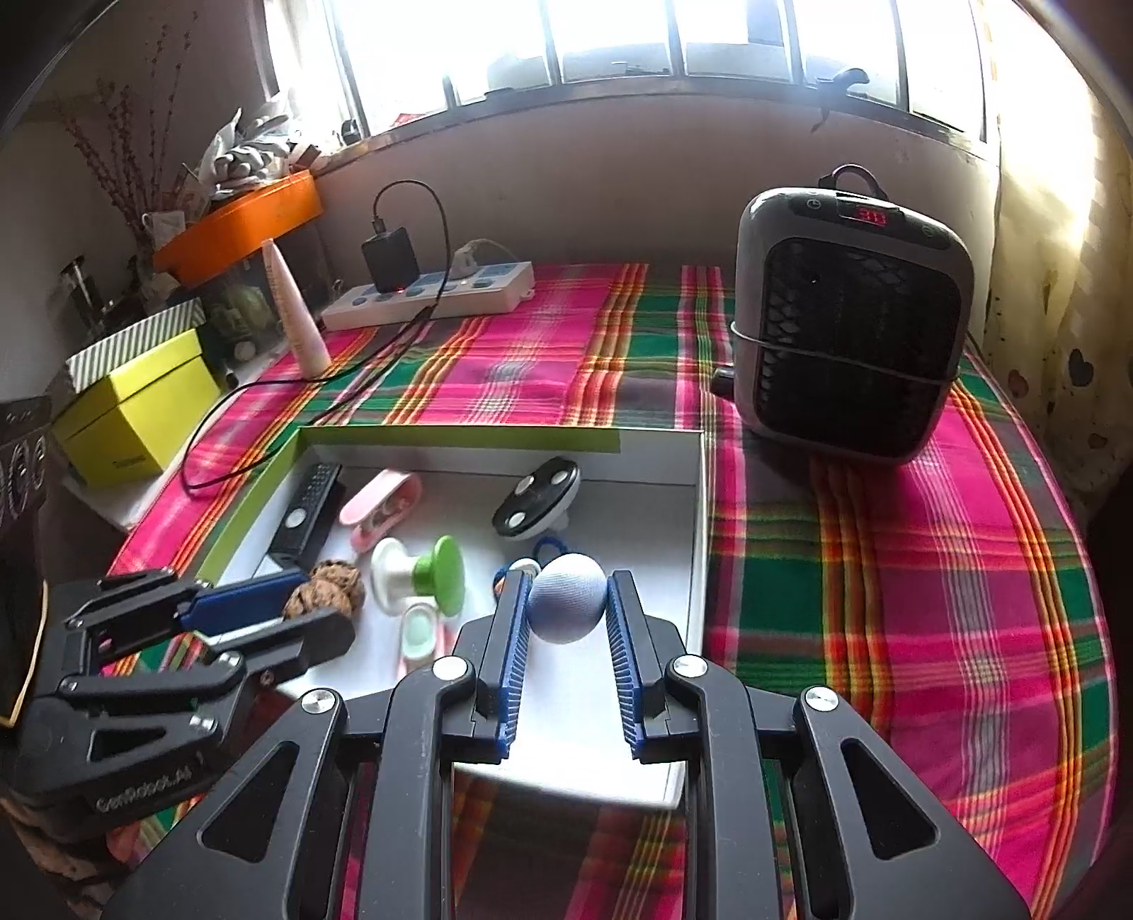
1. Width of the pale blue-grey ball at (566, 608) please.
20 millimetres
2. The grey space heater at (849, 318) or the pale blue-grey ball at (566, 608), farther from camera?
the grey space heater
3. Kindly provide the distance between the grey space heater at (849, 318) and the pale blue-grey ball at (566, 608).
160 millimetres
